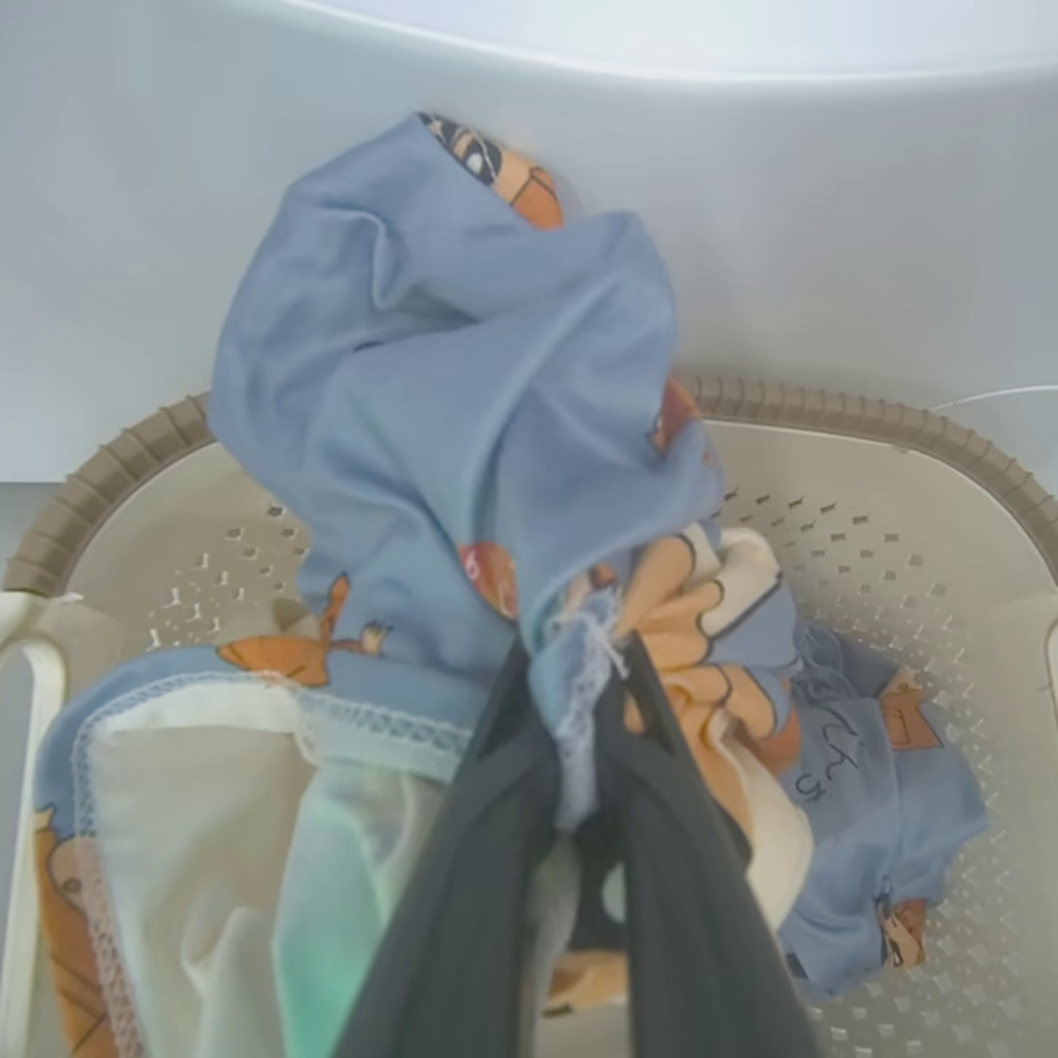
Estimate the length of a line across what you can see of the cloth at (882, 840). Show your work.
Actual size ≈ 9.8 cm
Edge pixels: (880, 967), (886, 658)
Apparent size = √((886 - 880)² + (967 - 658)²) = 309 px
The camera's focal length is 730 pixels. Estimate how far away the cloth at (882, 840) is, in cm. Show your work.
Depth = focal length · actual size / apparent size = 730 · 9.8 / 309 = 23.2 cm
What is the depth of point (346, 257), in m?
0.13
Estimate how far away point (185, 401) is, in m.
0.19
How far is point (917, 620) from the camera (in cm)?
26.1
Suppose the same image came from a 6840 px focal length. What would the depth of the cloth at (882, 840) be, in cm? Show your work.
Depth = focal length · actual size / apparent size = 6840 · 9.8 / 309 = 216.9 cm
